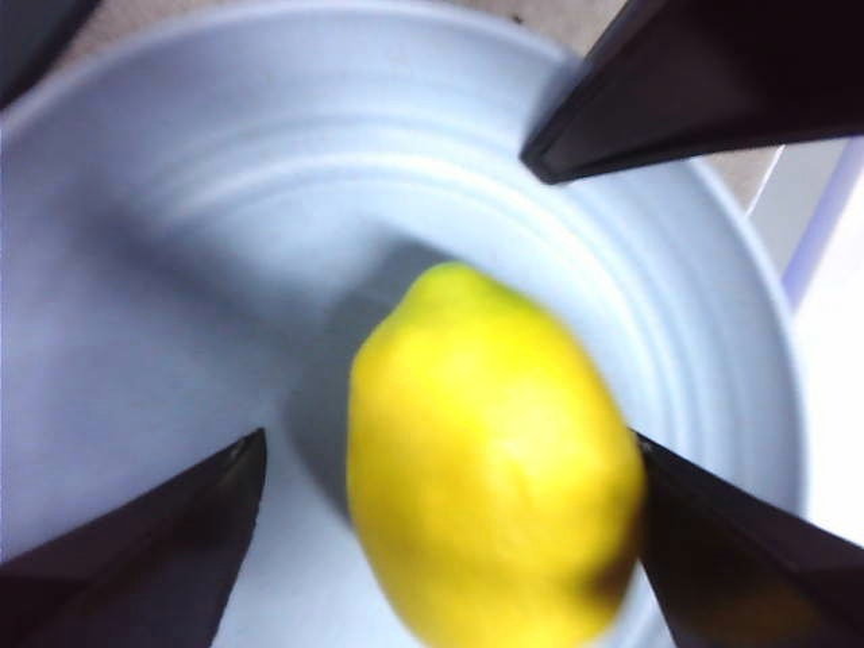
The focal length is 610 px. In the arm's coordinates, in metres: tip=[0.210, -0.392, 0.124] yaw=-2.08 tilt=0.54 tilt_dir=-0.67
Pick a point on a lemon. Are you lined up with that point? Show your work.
Lemon: at (486, 473)
Where the gripper would land: (447, 472)
Offset right in the picture ~ 0.003 m
Offset up in the picture ~ 0.002 m
Picture right, in the arm's axes = (cos(yaw), sin(yaw)) = (cos(-2.08), sin(-2.08)) = (-0.487, -0.873)
Picture up, in the arm's axes = (-sin(yaw), cos(yaw)) = (0.873, -0.487)
Move = offset right * picture right + offset up * picture up = 0.003 * (-0.487, -0.873) + 0.002 * (0.873, -0.487) = (0.000, -0.004) m
New position = tip + move = (0.210, -0.392) + (0.000, -0.004) = (0.210, -0.396) m
Length of the move = sqrt(0.000**2 + (-0.004)**2) = 0.004 m
Lined up (within 0.02 m)? 0.004 < 0.02, so yes
